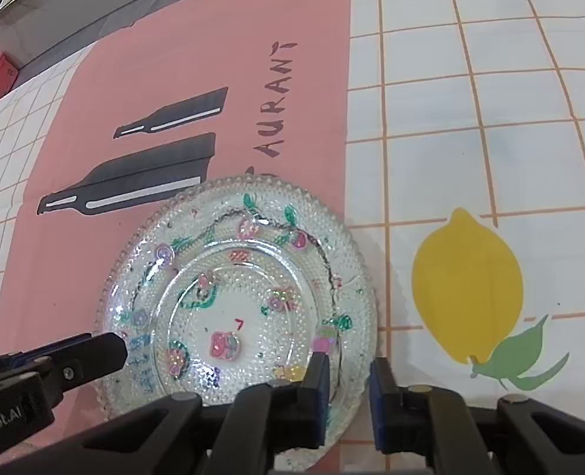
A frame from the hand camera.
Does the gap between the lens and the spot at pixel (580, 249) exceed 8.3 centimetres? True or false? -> True.
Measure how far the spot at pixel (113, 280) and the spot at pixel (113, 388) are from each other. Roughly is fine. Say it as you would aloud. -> Six centimetres.
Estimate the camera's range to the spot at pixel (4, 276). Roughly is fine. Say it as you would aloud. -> Thirty-two centimetres.
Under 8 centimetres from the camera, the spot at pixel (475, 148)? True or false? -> False.
